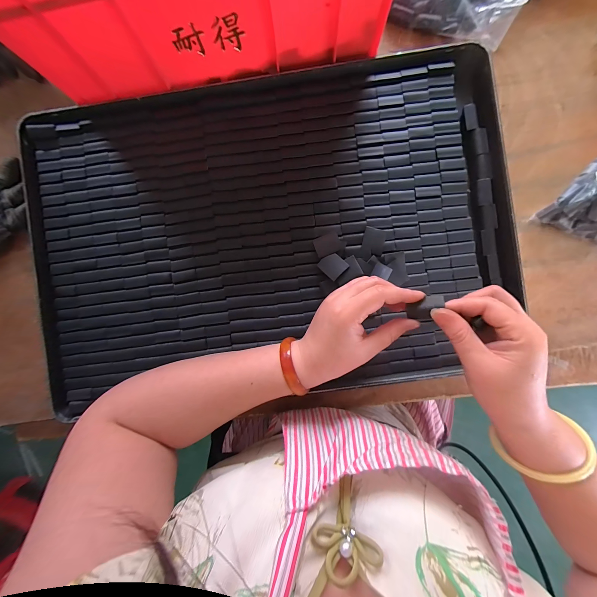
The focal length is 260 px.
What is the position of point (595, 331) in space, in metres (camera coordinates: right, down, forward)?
(0.374, 0.041, 0.329)

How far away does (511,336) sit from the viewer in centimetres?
20.9

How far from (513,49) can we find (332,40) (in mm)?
242

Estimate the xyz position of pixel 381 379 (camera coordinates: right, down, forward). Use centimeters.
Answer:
(10.3, 10.0, 32.3)

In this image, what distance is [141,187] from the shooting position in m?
0.336

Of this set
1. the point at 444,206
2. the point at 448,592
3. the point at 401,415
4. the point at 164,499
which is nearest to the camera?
the point at 448,592

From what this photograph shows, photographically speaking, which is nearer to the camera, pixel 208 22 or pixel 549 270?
pixel 208 22

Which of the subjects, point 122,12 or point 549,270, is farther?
point 549,270

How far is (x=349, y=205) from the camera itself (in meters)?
0.326

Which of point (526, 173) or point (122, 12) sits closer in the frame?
point (122, 12)

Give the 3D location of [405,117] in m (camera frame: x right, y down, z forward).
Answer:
(0.133, -0.224, 0.324)

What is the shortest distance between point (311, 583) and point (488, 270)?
35.1 cm

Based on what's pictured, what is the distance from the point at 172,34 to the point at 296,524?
466 mm

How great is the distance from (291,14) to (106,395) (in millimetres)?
440

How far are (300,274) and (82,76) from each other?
341 millimetres

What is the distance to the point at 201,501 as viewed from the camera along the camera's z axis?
0.215 meters

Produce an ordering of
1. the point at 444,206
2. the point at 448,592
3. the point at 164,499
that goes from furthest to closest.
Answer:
the point at 444,206, the point at 164,499, the point at 448,592

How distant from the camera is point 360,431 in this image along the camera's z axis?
25.9 centimetres

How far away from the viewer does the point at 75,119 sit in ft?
1.086

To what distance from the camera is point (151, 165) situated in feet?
1.082

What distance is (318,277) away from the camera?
0.325 m

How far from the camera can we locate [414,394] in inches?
13.96

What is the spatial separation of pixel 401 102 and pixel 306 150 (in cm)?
13.3
